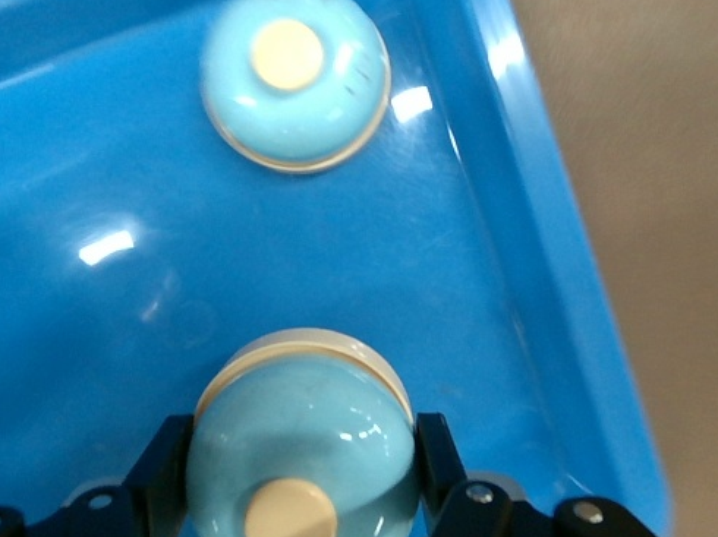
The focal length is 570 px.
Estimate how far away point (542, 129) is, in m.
0.18
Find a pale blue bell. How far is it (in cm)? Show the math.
Position in the image: (304, 457)
Opposite edges: (188, 454), (415, 454)
Size in pixels = 415 − 188 = 227 px
True size ≈ 5.4 cm
Distance = focal length × true size / size in pixels = 570 × 5.4 / 227 = 13.6 cm
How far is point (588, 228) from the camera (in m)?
0.21
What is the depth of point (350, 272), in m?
0.21
